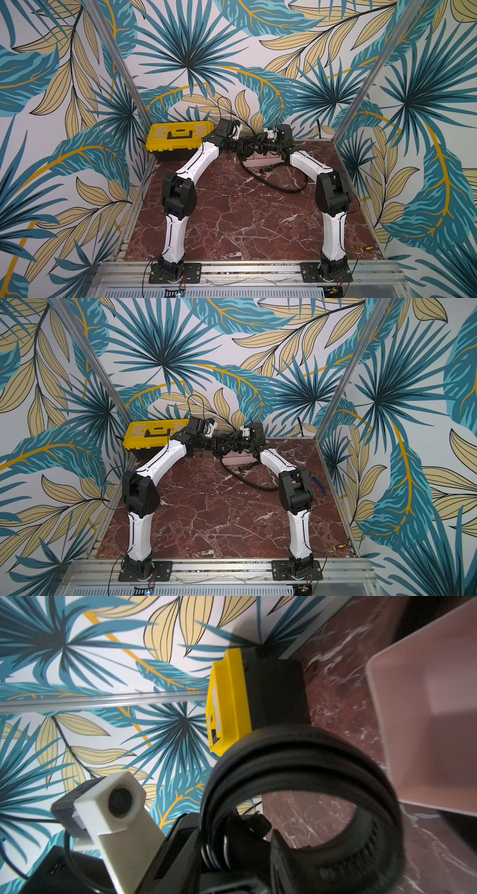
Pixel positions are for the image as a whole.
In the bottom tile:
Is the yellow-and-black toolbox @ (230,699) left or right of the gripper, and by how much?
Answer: 0.4 inches left
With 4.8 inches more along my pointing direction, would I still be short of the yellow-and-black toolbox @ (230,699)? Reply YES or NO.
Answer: YES
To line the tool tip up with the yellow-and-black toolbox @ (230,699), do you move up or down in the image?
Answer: up
